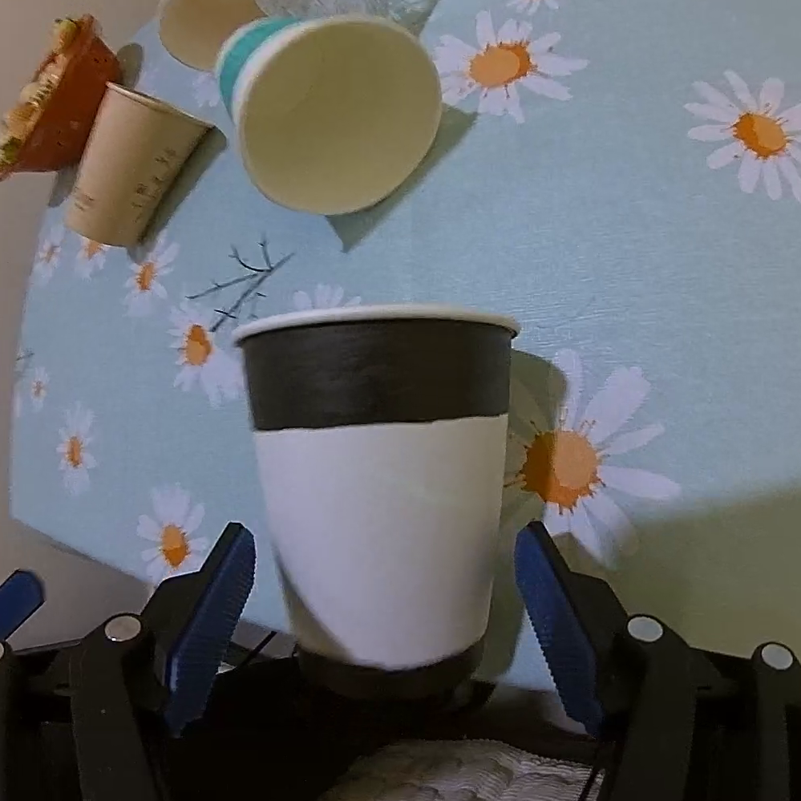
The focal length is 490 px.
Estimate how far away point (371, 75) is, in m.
0.132
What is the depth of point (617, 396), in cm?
13.0
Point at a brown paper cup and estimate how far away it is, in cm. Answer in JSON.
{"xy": [143, 140], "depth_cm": 20.9}
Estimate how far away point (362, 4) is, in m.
0.161
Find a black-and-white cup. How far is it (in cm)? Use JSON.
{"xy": [379, 408], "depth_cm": 9.5}
